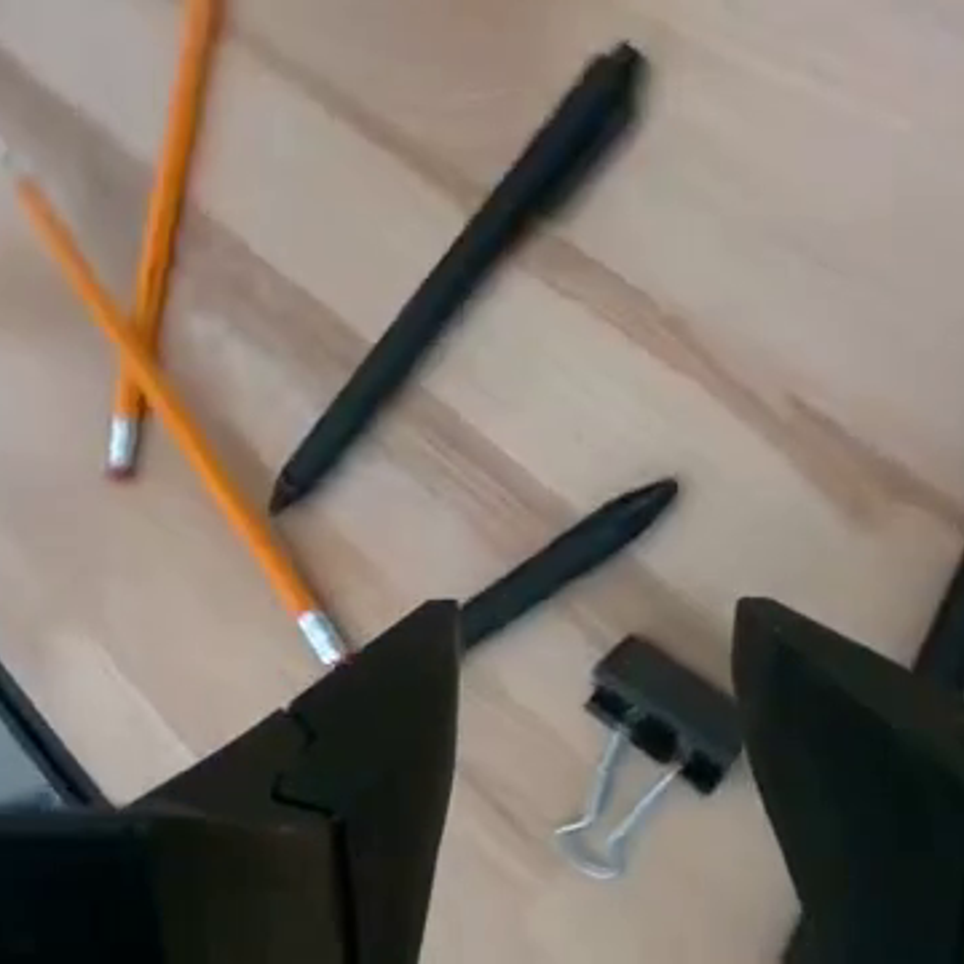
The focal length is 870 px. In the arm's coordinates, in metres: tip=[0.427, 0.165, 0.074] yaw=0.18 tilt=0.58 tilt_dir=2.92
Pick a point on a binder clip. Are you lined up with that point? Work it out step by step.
Binder clip: at (638, 751)
Where the gripper would land: (763, 531)
Error right in the image ≈ -0.025 m
Error up in the image ≈ -0.052 m
Image right, in the arm's axes = (cos(yaw), sin(yaw)) = (cos(0.18), sin(0.18)) = (0.984, 0.179)
Image up, in the arm's axes = (-sin(yaw), cos(yaw)) = (-0.179, 0.984)
Move = error right × image right + error up × image up = -0.025 × (0.984, 0.179) + (-0.052) × (-0.179, 0.984) = (-0.015, -0.056) m
Target = tip + move = (0.427, 0.165) + (-0.015, -0.056) = (0.412, 0.109) m
Length of the move = √((-0.015)² + (-0.056)²) = 0.058 m
Lined up (within 0.02 m)? 0.058 ≥ 0.02, so no
